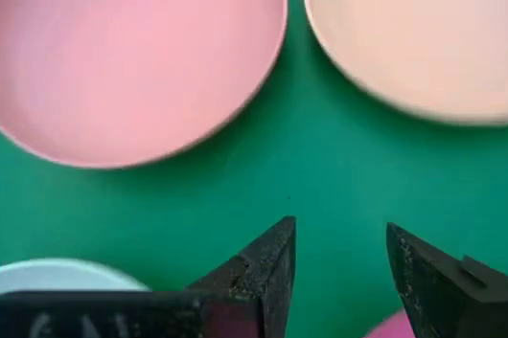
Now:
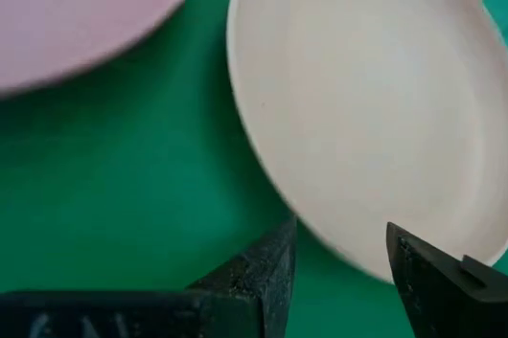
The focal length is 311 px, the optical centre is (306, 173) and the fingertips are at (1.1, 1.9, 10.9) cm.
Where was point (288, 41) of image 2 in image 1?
[358, 7]
